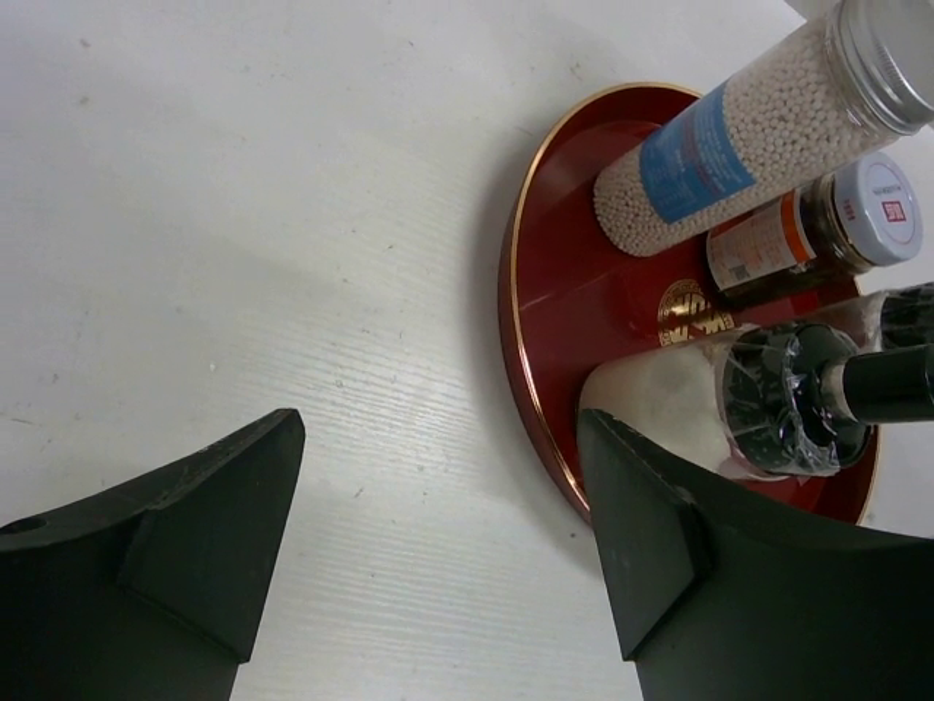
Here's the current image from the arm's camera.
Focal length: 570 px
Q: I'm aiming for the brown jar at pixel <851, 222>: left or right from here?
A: Right, that's it.
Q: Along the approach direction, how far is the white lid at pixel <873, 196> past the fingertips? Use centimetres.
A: About 16.0 centimetres along the axis.
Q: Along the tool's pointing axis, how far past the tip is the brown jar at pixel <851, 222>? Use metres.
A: The brown jar at pixel <851, 222> is 0.149 metres ahead.
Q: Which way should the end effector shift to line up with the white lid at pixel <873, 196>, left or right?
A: Right.
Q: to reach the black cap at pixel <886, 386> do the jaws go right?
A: Yes.
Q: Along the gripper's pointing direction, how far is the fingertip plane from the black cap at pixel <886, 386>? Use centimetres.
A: The black cap at pixel <886, 386> is 2.7 centimetres ahead.
